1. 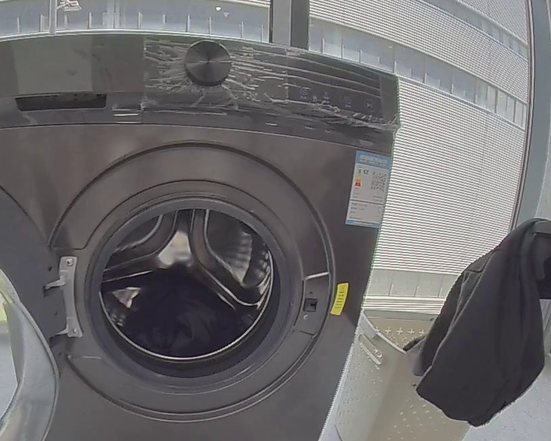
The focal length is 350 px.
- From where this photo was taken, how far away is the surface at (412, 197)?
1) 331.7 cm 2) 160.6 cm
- 2
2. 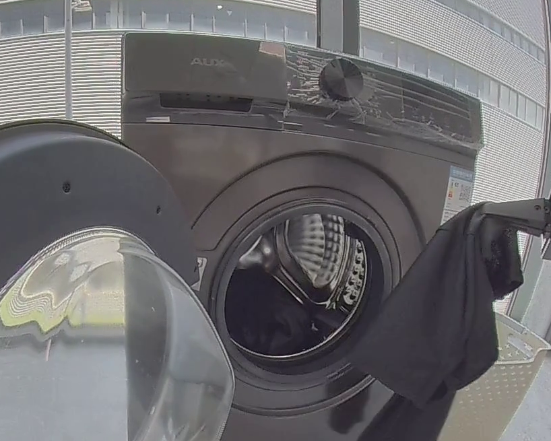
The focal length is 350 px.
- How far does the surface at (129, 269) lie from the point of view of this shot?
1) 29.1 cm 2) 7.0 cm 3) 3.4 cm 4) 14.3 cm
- 1
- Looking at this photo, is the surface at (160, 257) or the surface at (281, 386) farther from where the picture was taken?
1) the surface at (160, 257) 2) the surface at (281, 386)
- 2
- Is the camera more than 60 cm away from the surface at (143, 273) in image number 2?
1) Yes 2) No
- 2
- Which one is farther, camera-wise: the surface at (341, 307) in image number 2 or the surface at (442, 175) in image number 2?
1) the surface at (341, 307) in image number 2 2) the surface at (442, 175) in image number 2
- 1
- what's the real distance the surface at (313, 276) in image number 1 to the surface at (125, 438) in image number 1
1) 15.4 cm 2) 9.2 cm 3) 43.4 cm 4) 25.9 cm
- 3
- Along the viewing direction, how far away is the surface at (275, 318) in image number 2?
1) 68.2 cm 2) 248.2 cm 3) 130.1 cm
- 1
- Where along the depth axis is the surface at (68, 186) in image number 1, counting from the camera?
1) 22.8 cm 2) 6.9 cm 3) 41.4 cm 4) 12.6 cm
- 3
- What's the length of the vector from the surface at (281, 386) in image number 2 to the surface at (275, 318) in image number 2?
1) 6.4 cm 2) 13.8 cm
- 2
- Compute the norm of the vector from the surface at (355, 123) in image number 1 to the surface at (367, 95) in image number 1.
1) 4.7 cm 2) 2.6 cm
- 1
